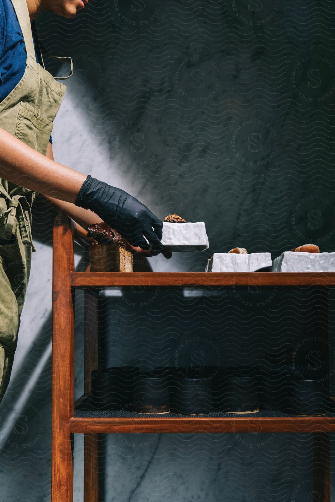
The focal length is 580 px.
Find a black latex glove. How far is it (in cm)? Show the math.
Location: (121, 213)
Edge pixels: (82, 185), (162, 246)
Size in the image = √((162 − 82)² + (246 − 185)²) = 101 px
Real size ≈ 17.9 cm
Distance from the camera = focal length × real size / size in the image = 580 × 17.9 / 101 = 102.8 cm
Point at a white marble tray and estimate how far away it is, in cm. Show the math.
Location: (239, 262)
Edge pixels: (207, 263), (271, 261)
Size in the image = √((271 − 207)² + (263 − 261)²) = 64 px
Real size ≈ 12.1 cm
Distance from the camera = focal length × real size / size in the image = 580 × 12.1 / 64 = 109.7 cm
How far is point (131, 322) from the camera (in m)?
1.288
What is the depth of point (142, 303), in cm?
128.6
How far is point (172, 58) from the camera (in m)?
1.326
